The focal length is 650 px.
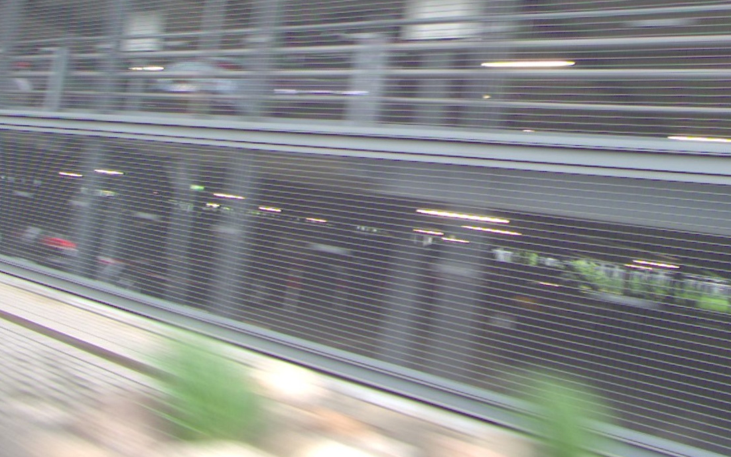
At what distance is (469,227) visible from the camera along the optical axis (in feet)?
16.2

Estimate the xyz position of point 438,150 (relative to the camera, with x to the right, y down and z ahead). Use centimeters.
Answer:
(58, -59, 509)

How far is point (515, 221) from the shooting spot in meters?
4.65

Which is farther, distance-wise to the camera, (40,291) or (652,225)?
(40,291)

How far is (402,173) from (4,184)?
5.98 m

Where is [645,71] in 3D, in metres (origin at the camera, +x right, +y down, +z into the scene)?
(1.99, -1.07, 4.48)

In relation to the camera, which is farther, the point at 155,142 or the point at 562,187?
the point at 155,142

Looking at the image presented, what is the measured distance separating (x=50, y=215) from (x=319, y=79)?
13.3 ft

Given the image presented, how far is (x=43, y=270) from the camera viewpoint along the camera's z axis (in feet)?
26.7

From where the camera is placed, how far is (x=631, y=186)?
459 cm

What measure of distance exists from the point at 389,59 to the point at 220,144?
6.61 feet

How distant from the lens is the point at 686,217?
14.2ft

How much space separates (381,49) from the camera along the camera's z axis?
581 centimetres

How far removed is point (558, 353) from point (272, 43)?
8.16 metres

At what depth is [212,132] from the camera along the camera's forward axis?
6.66 meters

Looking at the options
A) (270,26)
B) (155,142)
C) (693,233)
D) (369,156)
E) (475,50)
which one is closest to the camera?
(693,233)

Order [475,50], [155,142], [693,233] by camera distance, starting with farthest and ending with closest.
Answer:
[155,142]
[475,50]
[693,233]

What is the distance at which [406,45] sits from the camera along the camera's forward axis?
579 cm

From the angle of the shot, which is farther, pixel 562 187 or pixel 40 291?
pixel 40 291

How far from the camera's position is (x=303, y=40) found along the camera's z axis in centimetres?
603

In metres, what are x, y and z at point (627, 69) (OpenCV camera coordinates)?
(1.85, -1.07, 4.44)

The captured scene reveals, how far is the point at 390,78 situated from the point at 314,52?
97 centimetres

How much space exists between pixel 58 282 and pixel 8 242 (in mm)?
1274
